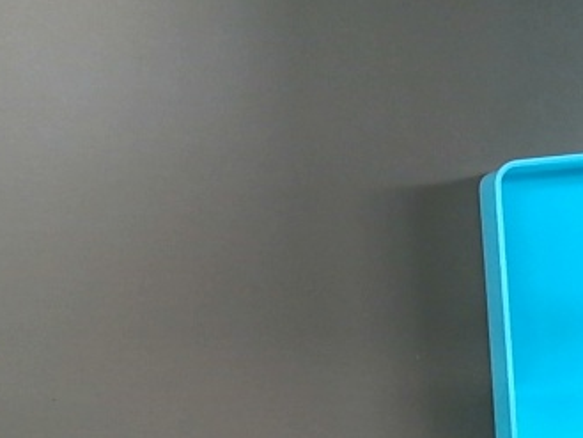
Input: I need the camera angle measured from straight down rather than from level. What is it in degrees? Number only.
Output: 6
